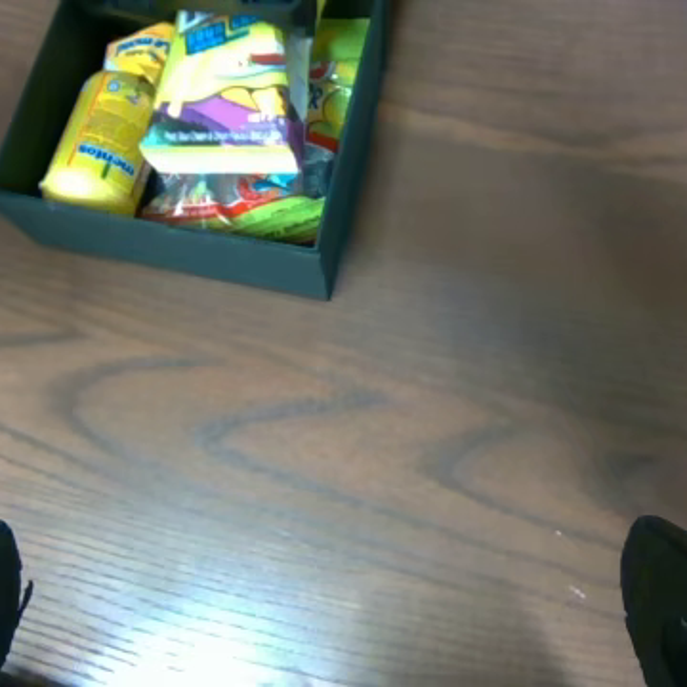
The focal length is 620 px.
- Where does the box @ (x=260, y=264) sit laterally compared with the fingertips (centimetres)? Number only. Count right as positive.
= -3.1
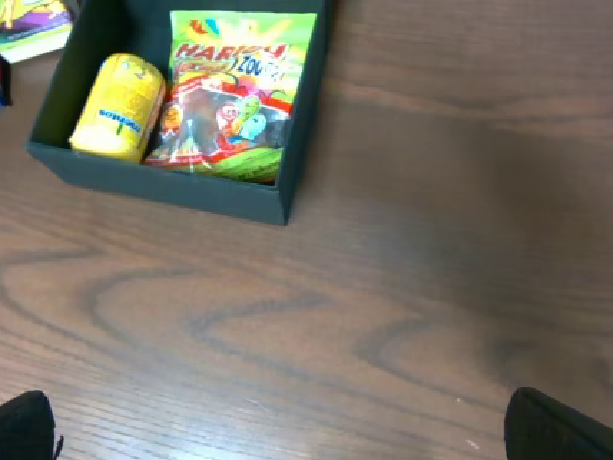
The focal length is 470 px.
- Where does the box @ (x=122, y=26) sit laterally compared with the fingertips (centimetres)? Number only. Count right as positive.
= -14.4
